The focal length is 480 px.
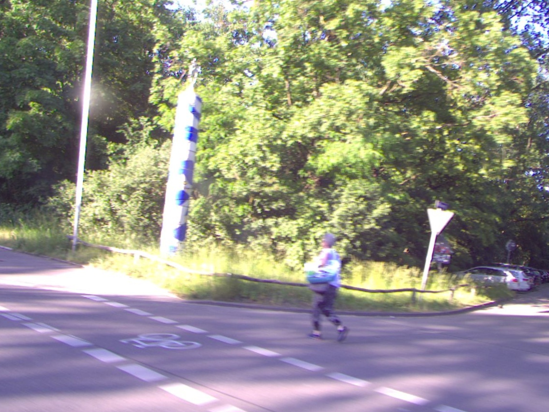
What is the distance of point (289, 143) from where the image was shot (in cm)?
1288

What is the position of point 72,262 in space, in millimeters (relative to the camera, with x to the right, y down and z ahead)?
(-5074, 1398, 12296)

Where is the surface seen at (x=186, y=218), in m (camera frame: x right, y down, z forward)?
(-2.53, 0.37, 13.92)

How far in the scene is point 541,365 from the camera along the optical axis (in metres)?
7.35

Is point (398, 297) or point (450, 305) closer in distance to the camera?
point (398, 297)

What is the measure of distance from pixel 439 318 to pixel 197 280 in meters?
6.47

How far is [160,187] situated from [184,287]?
7.11m

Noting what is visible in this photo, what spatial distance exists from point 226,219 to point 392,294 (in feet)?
18.9

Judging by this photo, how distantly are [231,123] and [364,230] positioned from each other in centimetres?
594

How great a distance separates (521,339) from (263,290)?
19.0 feet

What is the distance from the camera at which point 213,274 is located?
10.6 meters

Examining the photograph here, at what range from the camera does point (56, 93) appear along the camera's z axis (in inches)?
753

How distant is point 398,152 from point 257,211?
493 centimetres

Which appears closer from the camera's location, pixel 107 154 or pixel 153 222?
pixel 153 222

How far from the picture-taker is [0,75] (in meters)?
18.0

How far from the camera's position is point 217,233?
621 inches

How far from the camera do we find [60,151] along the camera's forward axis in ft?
70.5

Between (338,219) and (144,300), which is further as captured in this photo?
(338,219)

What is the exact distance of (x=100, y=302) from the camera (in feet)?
27.6

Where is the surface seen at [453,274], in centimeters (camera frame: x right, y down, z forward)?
(927, 341, 2384)

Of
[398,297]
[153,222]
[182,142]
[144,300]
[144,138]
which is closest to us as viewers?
[144,300]

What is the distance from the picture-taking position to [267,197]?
1479 cm

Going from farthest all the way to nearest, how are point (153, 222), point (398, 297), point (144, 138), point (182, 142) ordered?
point (144, 138) > point (153, 222) > point (182, 142) > point (398, 297)
